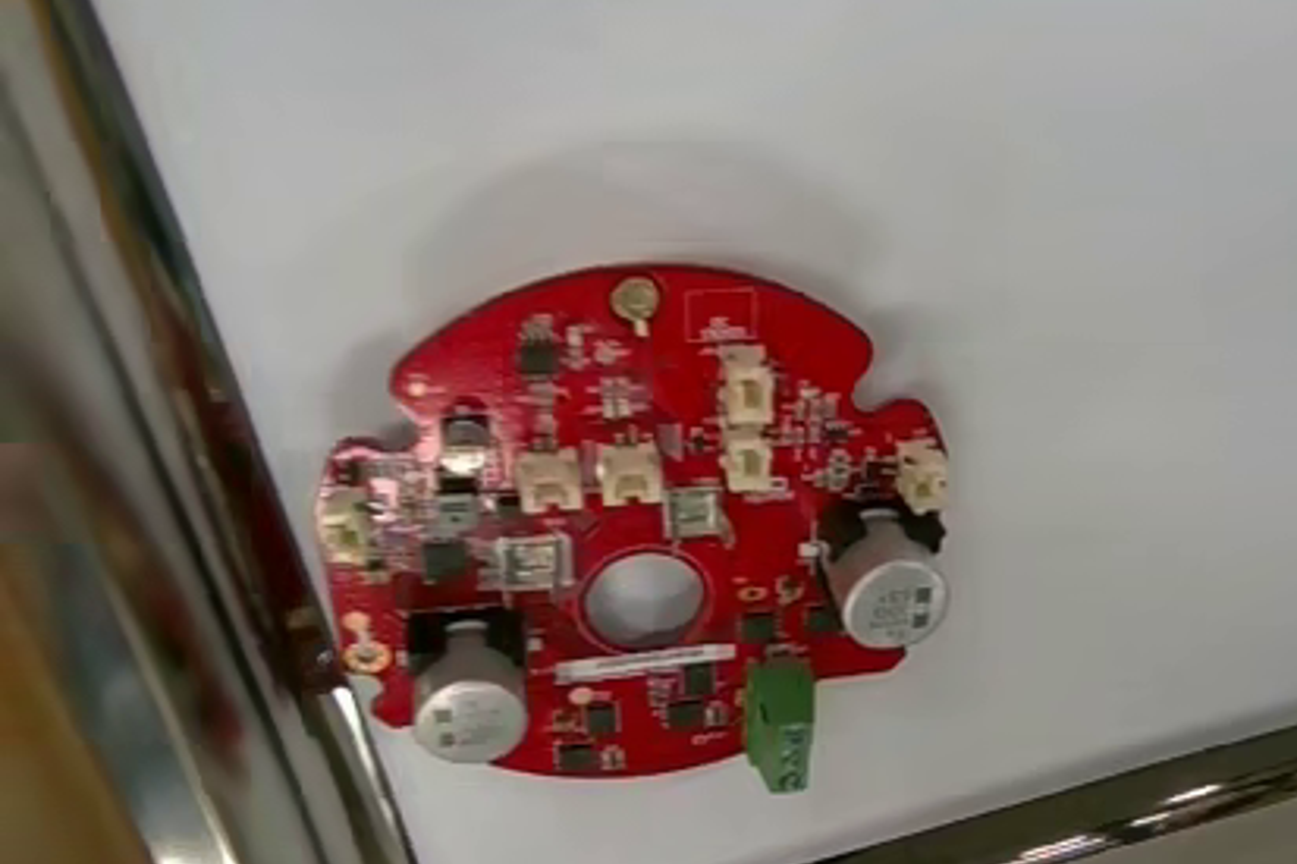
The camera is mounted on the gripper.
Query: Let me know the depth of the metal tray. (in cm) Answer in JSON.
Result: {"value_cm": 23.0}
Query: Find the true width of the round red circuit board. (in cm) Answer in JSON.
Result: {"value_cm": 9.1}
